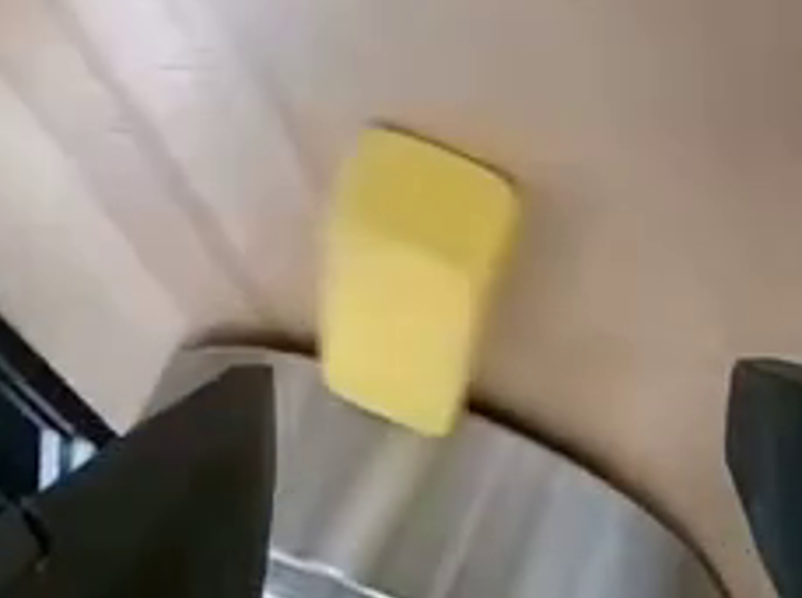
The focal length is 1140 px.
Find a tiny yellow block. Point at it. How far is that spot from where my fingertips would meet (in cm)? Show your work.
Where the fingertips would meet: pixel (519, 414), depth ≈ 10.9 cm
Tiny yellow block: pixel (425, 211), depth ≈ 13.0 cm
Forward = object depth − fingertip depth = 13.0 − 10.9 = 2.1 cm
Right of the fingertips ≈ -0.9 cm
Down from the fingertips ≈ -2.0 cm
Total distance = √(forward² + right² + down²) = √(2.1² + (-0.9)² + (-2.0)²) = 3.0 cm
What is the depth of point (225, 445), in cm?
8.8
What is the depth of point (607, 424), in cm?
17.2
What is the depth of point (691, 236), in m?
0.13
